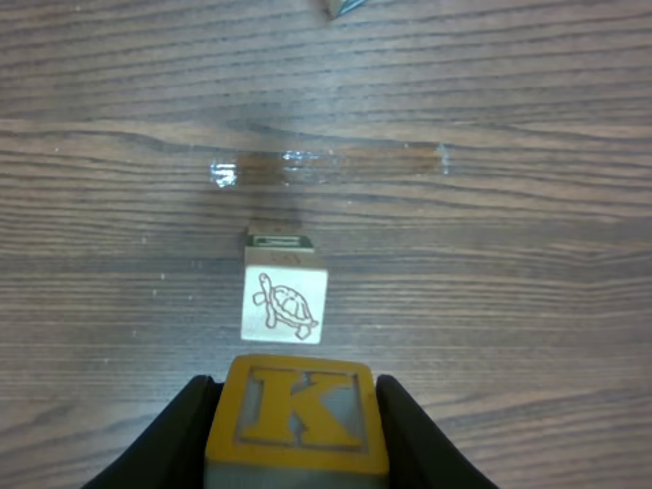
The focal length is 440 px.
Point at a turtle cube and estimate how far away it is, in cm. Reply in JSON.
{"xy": [285, 269], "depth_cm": 16.0}
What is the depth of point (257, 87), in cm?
23.1
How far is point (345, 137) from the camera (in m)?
0.239
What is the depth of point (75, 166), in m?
0.233
